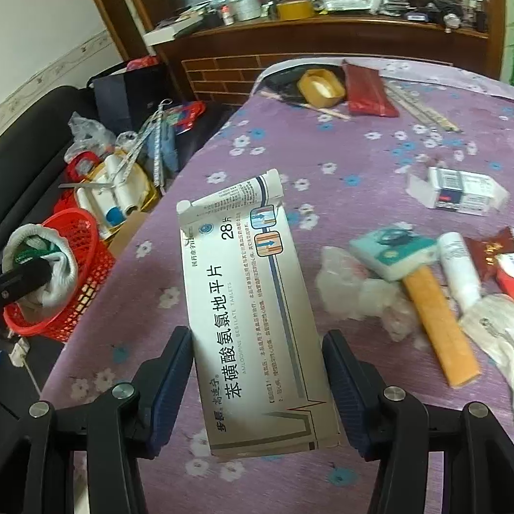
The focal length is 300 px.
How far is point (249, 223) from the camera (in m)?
0.134
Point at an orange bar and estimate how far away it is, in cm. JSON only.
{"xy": [441, 324], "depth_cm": 18.2}
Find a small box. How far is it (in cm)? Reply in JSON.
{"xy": [456, 191], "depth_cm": 25.8}
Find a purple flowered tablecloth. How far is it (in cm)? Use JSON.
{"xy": [383, 154], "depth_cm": 35.6}
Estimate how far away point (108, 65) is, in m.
1.226
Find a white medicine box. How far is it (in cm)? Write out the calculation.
Location: (257, 310)
Opposite edges: (192, 333), (310, 305)
Span in pixels = √((310 − 192)² + (333 − 305)²) = 121 px
Actual span ≈ 4.9 cm
Distance = focal length × actual span / span in pixels = 300 × 4.9 / 121 = 12.1 cm
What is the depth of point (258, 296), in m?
0.121
